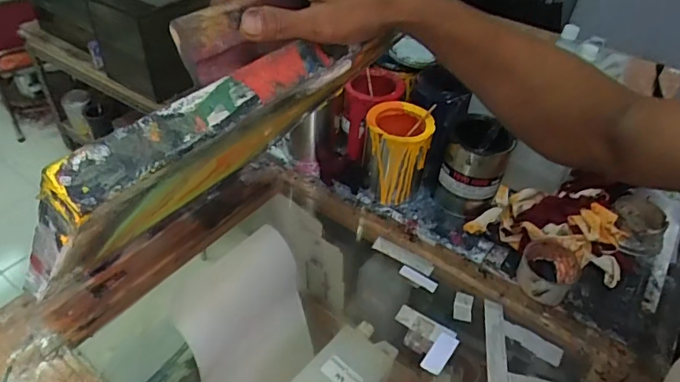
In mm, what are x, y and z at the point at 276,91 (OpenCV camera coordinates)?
(-42, -66, 317)

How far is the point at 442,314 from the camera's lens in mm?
944

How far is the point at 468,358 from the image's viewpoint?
957 mm

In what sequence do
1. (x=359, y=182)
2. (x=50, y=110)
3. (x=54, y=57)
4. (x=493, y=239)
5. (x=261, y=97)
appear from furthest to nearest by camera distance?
1. (x=50, y=110)
2. (x=54, y=57)
3. (x=359, y=182)
4. (x=493, y=239)
5. (x=261, y=97)

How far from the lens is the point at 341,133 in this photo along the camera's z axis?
0.89 metres

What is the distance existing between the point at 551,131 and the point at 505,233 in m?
0.38

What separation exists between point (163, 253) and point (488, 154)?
51.6 cm

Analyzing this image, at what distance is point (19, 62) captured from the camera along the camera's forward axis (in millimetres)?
1940

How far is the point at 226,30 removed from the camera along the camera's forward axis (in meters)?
0.34

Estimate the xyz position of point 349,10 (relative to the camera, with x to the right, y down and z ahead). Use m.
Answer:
(0.006, -0.129, 0.342)

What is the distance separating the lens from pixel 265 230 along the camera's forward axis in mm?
779

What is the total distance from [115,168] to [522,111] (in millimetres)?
318

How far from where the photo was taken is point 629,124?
40.8 cm

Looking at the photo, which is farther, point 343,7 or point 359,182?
point 359,182

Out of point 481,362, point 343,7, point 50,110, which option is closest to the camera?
point 343,7

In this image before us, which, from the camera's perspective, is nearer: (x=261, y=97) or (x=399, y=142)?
(x=261, y=97)

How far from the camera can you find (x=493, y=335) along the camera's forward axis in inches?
25.82

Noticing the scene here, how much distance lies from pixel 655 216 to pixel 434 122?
0.39 m

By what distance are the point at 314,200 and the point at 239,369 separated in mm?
297

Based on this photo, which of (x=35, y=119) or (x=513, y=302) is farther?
(x=35, y=119)

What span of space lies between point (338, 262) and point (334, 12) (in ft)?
2.05

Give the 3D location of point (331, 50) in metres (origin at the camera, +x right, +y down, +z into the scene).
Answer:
(-0.006, -0.104, 0.355)

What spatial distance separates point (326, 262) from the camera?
92.8 centimetres
